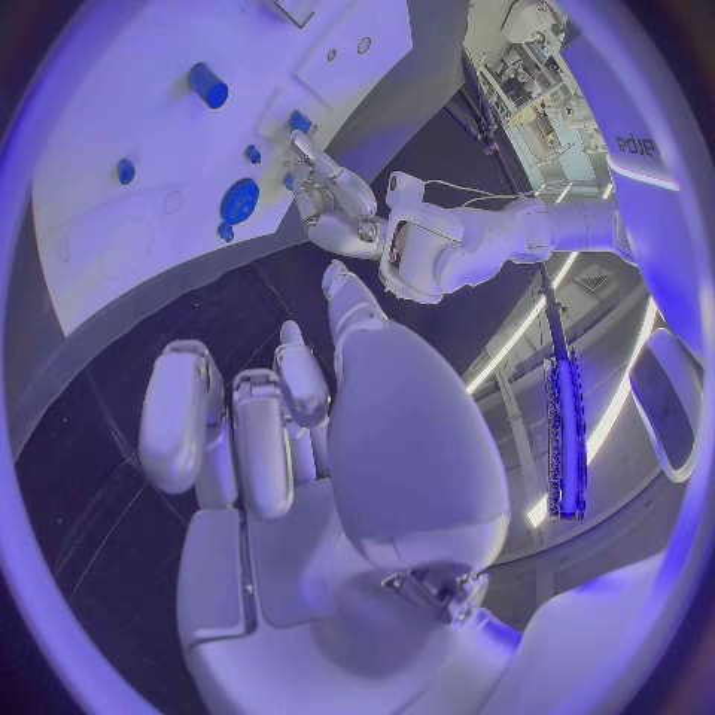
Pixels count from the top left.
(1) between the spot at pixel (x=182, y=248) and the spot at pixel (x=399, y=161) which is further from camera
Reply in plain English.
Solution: Seen from the camera, of the spot at pixel (x=182, y=248) and the spot at pixel (x=399, y=161) the further one is the spot at pixel (x=399, y=161).
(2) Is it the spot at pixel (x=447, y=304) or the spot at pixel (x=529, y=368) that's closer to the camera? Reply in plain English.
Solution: The nearer to the camera, of the spot at pixel (x=447, y=304) and the spot at pixel (x=529, y=368), is the spot at pixel (x=447, y=304).
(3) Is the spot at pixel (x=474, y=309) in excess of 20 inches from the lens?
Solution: yes
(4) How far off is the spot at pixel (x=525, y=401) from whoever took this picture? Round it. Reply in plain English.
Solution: The camera sees the spot at pixel (x=525, y=401) at a depth of 86 inches.
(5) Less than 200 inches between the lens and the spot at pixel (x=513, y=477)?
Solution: yes
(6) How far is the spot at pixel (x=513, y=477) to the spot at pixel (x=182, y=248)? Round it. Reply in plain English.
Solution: Taking depth into account, the spot at pixel (x=513, y=477) and the spot at pixel (x=182, y=248) are 132 inches apart.
